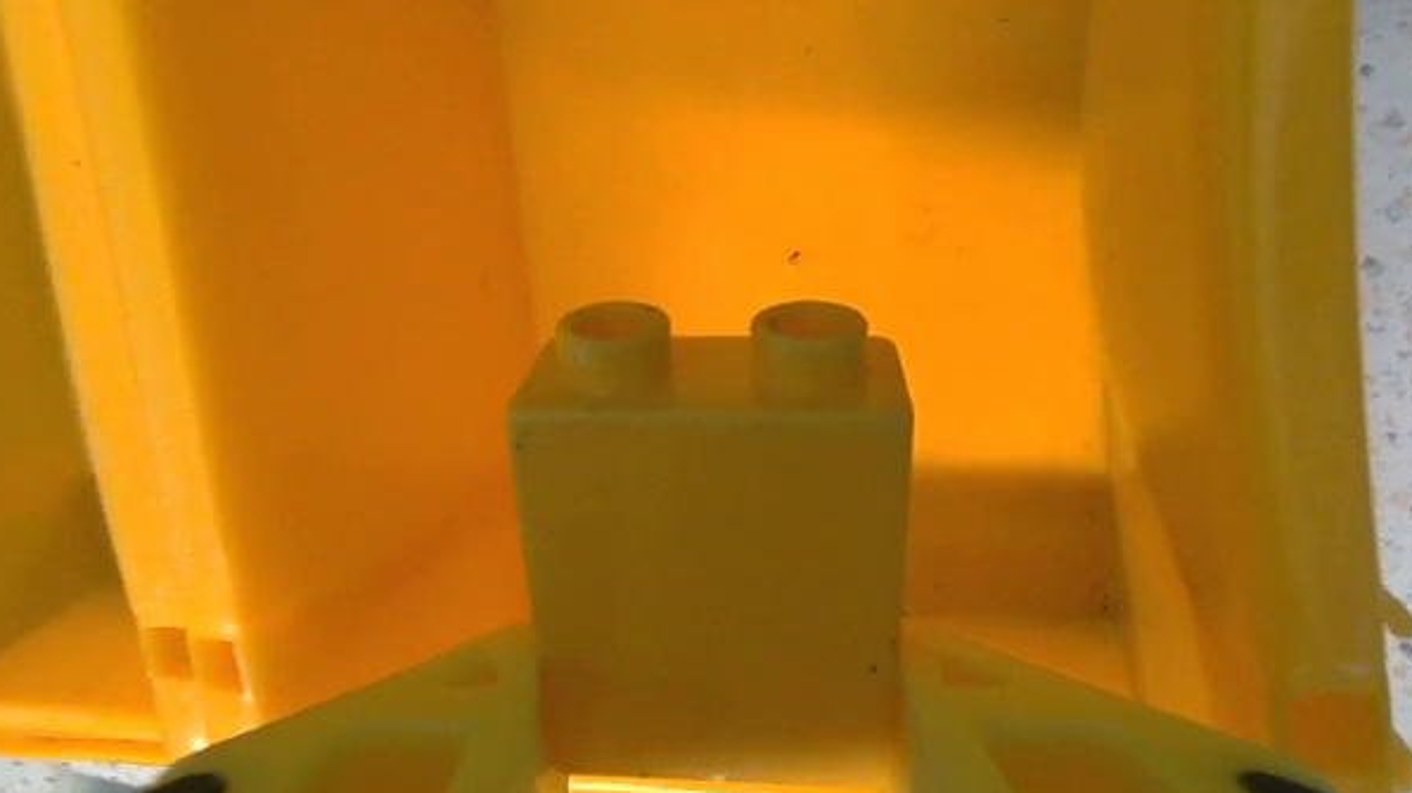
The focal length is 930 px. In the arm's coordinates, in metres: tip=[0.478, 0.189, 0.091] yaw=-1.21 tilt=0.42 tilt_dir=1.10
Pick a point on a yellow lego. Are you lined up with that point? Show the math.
Yellow lego: at (711, 512)
Spot straight below the gripper: (723, 675)
Error right in the picture ≈ 0.001 m
Error up in the picture ≈ 0.021 m
Picture right, in the arm's axes = (cos(yaw), sin(yaw)) = (cos(-1.21), sin(-1.21)) = (0.353, -0.936)
Picture up, in the arm's axes = (-sin(yaw), cos(yaw)) = (0.936, 0.353)
Move = error right × picture right + error up × picture up = 0.001 × (0.353, -0.936) + 0.021 × (0.936, 0.353) = (0.020, 0.006) m
New position = tip + move = (0.478, 0.189) + (0.020, 0.006) = (0.498, 0.195) m
Distance to move = √(0.020² + 0.006²) = 0.021 m
Lined up (within 0.02 m)? 0.021 ≥ 0.02, so no
